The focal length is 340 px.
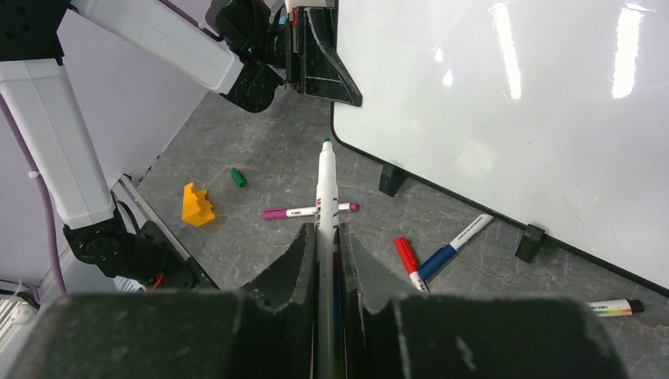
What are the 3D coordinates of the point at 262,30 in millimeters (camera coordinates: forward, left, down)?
(436, 91, -206)

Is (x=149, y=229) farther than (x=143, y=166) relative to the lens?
No

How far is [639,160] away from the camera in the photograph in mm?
209

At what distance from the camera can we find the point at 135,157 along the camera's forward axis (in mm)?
748

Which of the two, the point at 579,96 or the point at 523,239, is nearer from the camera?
the point at 579,96

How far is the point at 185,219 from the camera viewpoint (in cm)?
51.9

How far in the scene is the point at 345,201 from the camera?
0.419m

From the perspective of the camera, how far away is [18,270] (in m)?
0.679

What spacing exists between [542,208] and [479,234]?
6.8 centimetres

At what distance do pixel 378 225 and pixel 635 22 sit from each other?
262mm

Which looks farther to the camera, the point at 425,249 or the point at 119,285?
the point at 119,285

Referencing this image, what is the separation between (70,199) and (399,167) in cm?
38.3

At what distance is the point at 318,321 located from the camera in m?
0.106

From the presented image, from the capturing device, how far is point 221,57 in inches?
16.65

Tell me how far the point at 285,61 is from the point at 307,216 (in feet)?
0.635

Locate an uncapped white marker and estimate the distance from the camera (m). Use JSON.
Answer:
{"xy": [325, 182], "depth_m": 0.156}

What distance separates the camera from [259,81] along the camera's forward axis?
461mm

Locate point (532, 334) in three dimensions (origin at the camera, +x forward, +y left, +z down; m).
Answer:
(0.031, -0.018, 0.013)
